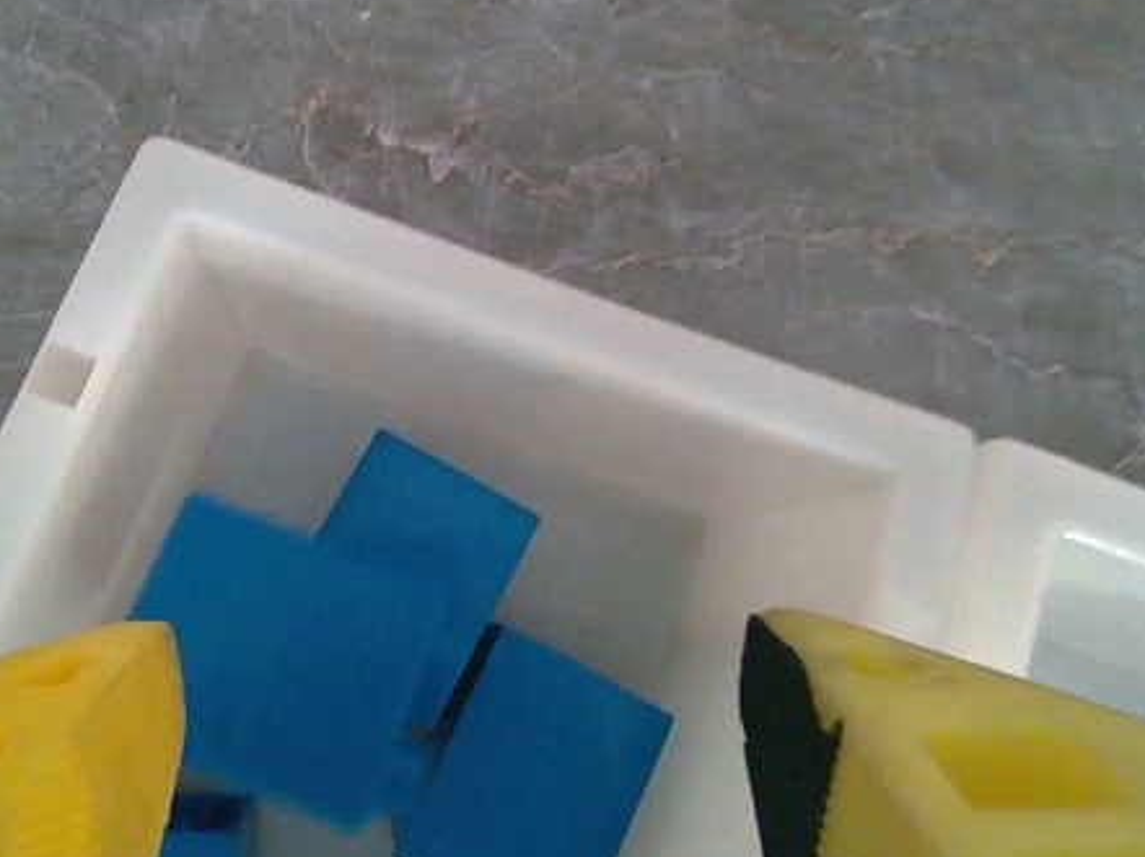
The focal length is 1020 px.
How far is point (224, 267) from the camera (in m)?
0.14
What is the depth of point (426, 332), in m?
0.14
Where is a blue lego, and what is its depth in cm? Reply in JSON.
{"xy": [519, 822], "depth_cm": 15.7}
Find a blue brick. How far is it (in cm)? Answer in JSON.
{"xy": [306, 640], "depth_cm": 14.1}
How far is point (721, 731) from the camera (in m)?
0.16
